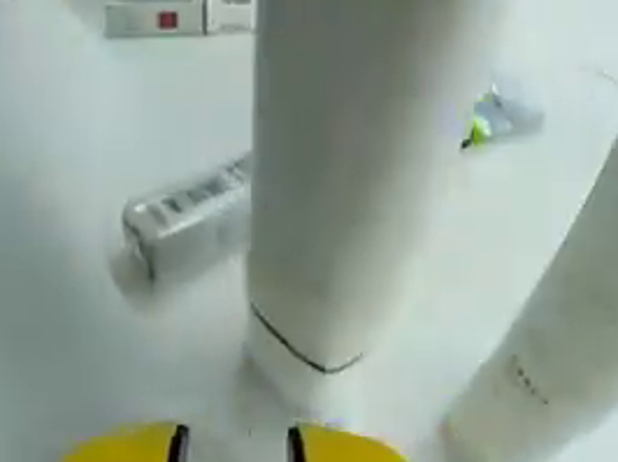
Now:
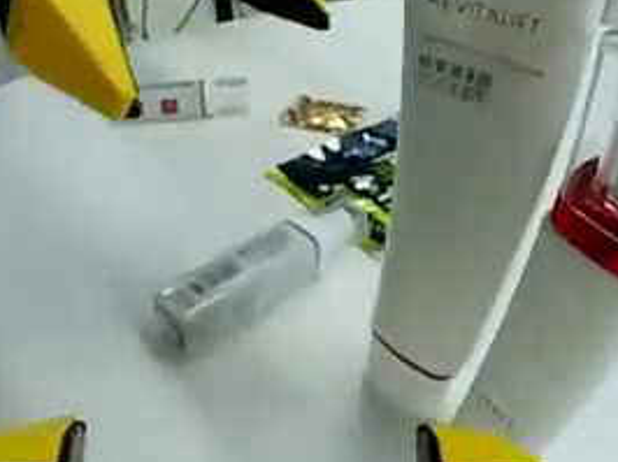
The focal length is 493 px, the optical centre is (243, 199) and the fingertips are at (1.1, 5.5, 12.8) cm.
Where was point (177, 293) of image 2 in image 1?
[150, 211]
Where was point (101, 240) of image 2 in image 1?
[77, 154]
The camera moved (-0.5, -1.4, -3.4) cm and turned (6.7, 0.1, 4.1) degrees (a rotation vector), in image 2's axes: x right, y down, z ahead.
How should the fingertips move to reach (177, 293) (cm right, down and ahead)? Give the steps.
In image 1: (150, 211)
Lens distortion: small
Without the rotation = (150, 211) rotated by (-6.7, -0.1, -4.1) degrees = (151, 276)
Parallax in x = 151 - 177 = -26 px
Pixels from centre = 151 - 243 = -92 px
Depth = (focal length * move right - pixels from centre * move ahead) / parallax = (493 * (-0.5) - (-92) * (-3.4)) / (-26) = (-246.5 - 312.8) / (-26) = -559.3 / (-26) = 21.5 cm
Right of the camera = (x - centre x) * depth / focal length = (177 - 243) * 21.5 / 493 = -2.9 cm
Down from the camera = (y - centre y) * depth / focal length = (293 - 199) * 21.5 / 493 = 4.1 cm
From the fingertips = (right, down, depth) - fingertips = (-2.9, 4.1, 21.5) - (1.1, 5.5, 12.8) = (-4.0, -1.4, 8.7) cm
Would closing now pinch that exact spot? no
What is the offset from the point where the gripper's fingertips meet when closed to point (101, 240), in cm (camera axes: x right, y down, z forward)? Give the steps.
In image 1: (77, 154)
Lens distortion: too large to triangulate
Estimated depth ~ 29.9 cm
Right of the camera ~ -8.9 cm
Down from the camera ~ 2.5 cm
From the fingertips = (right, down, depth) - fingertips = (-8.9, 2.5, 29.9) - (1.1, 5.5, 12.8) = (-10.0, -3.0, 17.1) cm
Would closing now pinch that exact spot? no
